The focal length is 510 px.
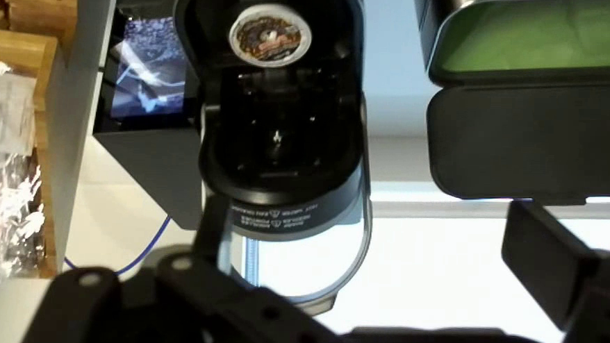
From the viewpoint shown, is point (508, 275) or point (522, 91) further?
point (508, 275)

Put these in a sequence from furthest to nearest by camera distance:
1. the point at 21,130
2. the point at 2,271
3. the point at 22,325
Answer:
the point at 22,325 > the point at 2,271 > the point at 21,130

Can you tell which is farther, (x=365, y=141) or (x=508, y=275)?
(x=508, y=275)

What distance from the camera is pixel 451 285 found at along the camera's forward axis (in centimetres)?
104.3

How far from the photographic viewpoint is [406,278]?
103.8 cm

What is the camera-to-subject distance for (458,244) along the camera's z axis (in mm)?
1076

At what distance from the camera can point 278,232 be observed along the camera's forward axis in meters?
0.31

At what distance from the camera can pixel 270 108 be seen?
0.34 m

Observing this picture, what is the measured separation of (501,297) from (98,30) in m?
0.90

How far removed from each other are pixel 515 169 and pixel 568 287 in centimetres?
38.7

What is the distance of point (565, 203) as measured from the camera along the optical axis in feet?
1.60

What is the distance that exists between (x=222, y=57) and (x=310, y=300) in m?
0.18

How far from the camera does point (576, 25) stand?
52.3 centimetres

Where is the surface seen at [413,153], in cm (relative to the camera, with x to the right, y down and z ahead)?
(21.5, -3.6, 103.1)

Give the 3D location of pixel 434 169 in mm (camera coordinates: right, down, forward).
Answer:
(124, -3, 502)

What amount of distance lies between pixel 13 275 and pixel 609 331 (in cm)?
45.0

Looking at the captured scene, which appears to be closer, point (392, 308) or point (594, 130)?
point (594, 130)

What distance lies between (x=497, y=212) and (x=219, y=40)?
3.040 ft

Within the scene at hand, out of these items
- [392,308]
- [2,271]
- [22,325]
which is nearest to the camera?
[2,271]

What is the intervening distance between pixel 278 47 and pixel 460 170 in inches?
10.11

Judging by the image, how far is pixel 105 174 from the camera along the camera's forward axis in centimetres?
98.8

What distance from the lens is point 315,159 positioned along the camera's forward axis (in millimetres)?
326

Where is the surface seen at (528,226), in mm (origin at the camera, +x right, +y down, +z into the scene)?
(63, 16, 150)
